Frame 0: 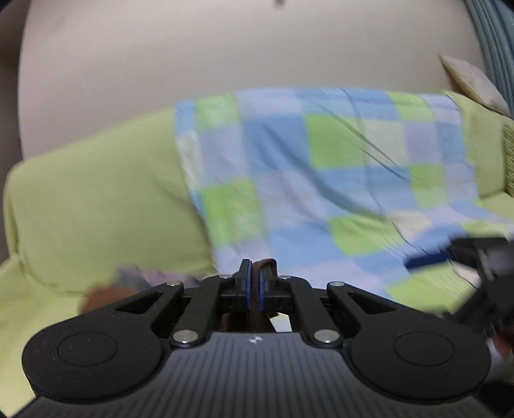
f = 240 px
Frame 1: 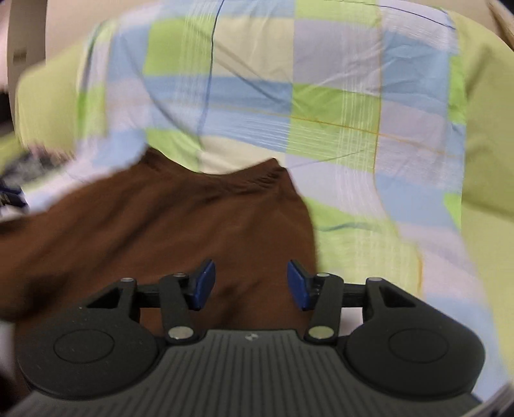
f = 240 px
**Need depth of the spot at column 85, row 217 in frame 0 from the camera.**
approx. 545 millimeters

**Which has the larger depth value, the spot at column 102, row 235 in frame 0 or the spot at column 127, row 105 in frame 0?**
the spot at column 127, row 105 in frame 0

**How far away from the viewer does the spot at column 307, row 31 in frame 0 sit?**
approx. 740 millimeters

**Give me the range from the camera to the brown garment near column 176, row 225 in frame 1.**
approx. 268 millimeters

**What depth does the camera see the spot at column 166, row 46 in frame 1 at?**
approx. 403 millimeters

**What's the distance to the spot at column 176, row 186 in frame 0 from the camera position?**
approx. 568 millimeters

